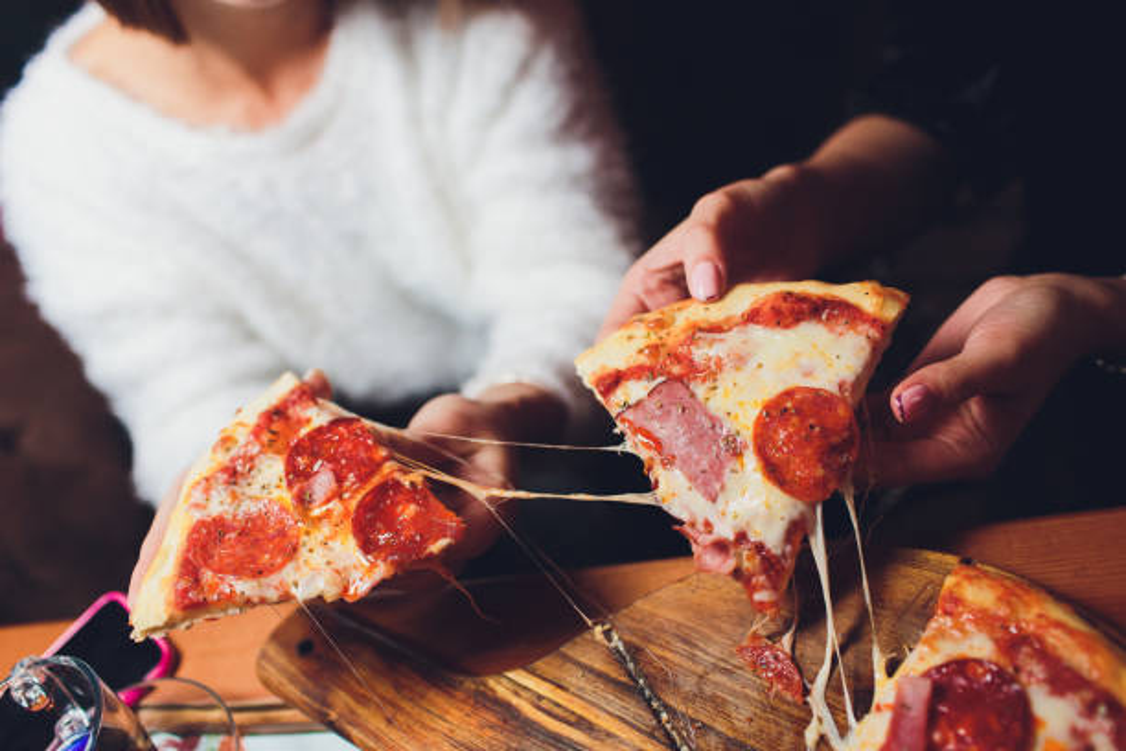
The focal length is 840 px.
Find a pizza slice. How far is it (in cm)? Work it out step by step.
Location: (746, 411)
Edges: (698, 566), (797, 282)
Span in the image = √((797 - 698)² + (566 - 282)²) = 301 px
Real span ≈ 12.4 cm
Depth = focal length × real span / span in the image = 840 × 12.4 / 301 = 34.6 cm
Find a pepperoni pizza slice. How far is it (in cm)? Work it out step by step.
Location: (287, 516)
Edges: (140, 586), (413, 472)
Span in the image = √((413 - 140)² + (586 - 472)²) = 296 px
Real span ≈ 12.7 cm
Depth = focal length × real span / span in the image = 840 × 12.7 / 296 = 36.0 cm
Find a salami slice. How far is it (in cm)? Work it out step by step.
Location: (683, 435)
Edges: (644, 398), (725, 475)
Span in the image = √((725 - 644)² + (475 - 398)²) = 112 px
Real span ≈ 4.7 cm
Depth = focal length × real span / span in the image = 840 × 4.7 / 112 = 35.2 cm
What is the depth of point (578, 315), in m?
0.533
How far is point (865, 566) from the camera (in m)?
0.365
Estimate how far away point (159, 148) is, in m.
0.519
